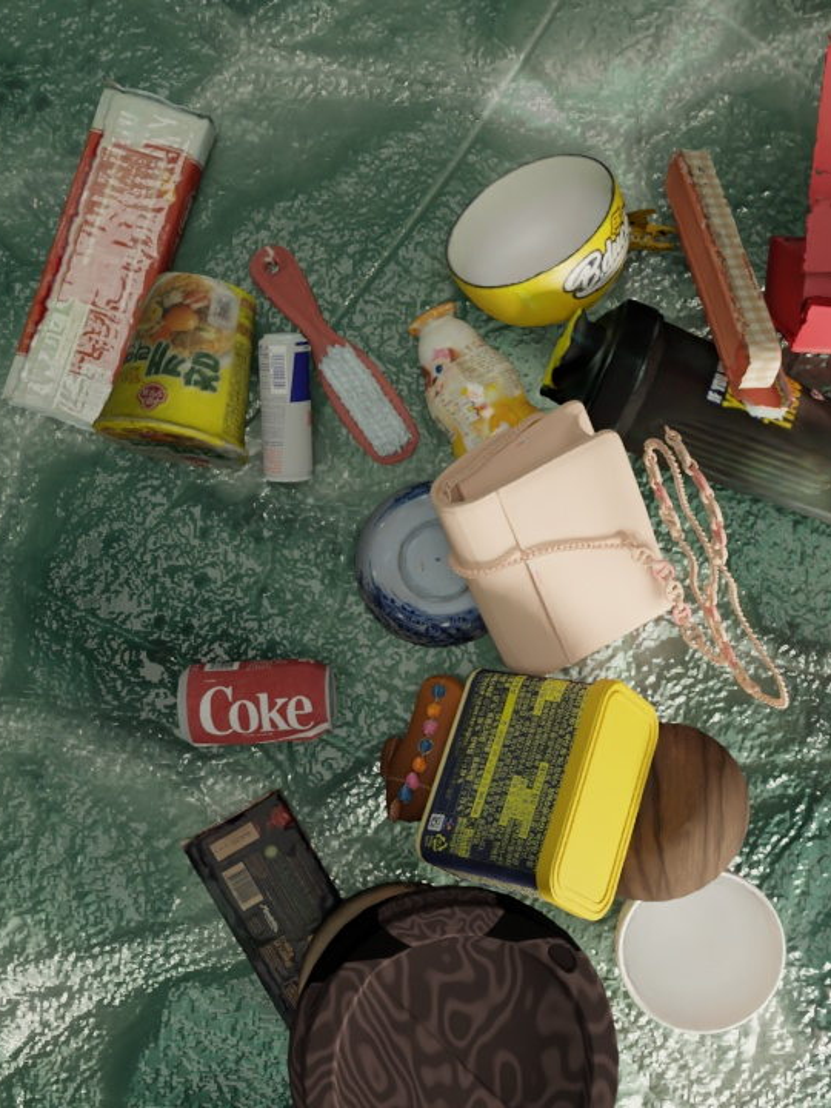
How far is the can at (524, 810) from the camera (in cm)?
86.5
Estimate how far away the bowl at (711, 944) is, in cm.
90.2
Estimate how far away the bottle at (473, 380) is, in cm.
91.2
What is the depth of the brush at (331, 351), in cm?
93.4
